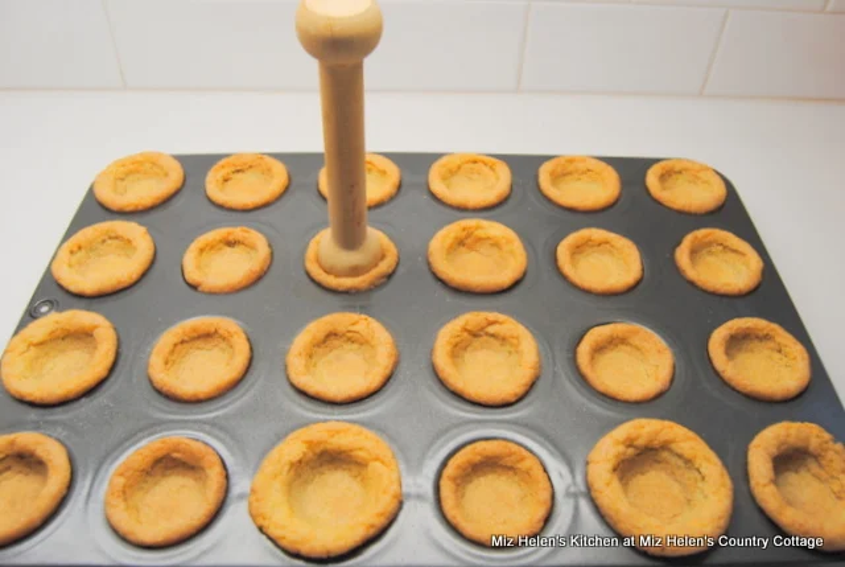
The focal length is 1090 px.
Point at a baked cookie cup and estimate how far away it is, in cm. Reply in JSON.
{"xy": [326, 491], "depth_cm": 40.0}
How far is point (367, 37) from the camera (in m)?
0.375
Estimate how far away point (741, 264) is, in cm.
47.5
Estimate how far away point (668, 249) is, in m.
0.475
